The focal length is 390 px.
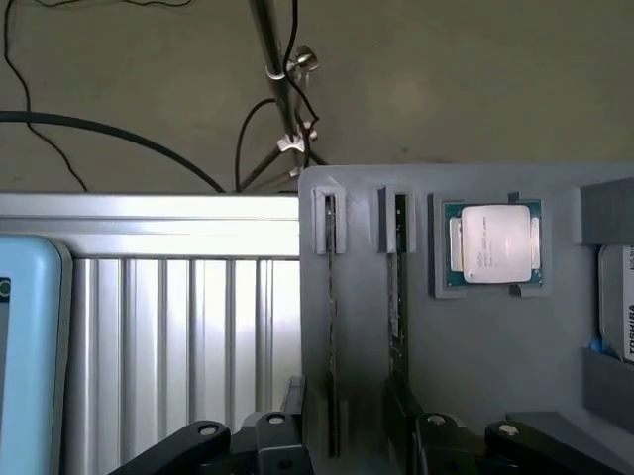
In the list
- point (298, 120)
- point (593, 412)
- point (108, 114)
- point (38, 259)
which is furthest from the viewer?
point (108, 114)

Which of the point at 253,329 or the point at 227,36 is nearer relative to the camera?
the point at 253,329

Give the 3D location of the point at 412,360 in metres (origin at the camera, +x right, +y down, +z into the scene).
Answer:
(0.055, 0.068, 0.221)

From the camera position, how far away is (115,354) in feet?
0.741

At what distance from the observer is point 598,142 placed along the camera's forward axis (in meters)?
1.088

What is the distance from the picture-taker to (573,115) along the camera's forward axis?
1088 mm

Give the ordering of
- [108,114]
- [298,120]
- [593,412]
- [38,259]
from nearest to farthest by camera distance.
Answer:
[38,259], [593,412], [298,120], [108,114]

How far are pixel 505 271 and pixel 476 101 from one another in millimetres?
1026

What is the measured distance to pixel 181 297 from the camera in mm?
228

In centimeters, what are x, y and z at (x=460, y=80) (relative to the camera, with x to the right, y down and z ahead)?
(40.2, -45.2, 108.3)

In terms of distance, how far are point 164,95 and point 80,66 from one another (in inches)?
9.80

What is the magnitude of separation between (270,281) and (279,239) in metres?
0.025

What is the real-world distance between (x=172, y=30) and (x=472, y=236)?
1.157m

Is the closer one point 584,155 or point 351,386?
point 351,386

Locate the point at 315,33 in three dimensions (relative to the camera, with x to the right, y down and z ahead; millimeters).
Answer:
(-2, -580, 1075)

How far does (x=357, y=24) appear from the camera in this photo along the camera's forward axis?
107.9cm

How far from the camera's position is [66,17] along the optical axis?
1.075 m

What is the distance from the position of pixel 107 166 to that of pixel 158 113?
0.666 ft

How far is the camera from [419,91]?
1079 mm

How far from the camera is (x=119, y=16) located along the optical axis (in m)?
1.077

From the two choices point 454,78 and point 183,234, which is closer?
point 183,234

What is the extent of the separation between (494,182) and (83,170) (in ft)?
3.729

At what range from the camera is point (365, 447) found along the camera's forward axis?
8.62 inches
